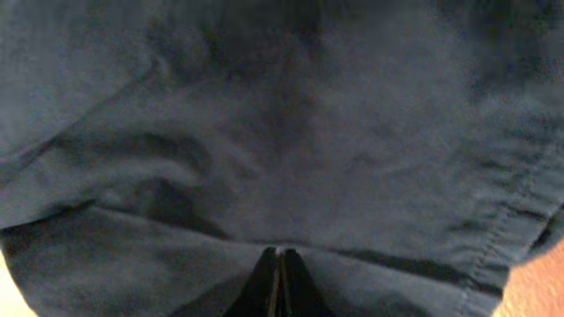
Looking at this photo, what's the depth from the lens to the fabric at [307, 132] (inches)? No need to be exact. 5 in.
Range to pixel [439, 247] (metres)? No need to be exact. Looks like 0.14 m.
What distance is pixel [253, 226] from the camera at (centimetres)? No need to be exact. Estimated at 14 cm.
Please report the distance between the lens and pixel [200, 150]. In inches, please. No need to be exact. Approximately 6 in.
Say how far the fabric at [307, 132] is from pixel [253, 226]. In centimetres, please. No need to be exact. Straight line: 5 cm.
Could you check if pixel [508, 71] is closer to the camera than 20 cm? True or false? True.
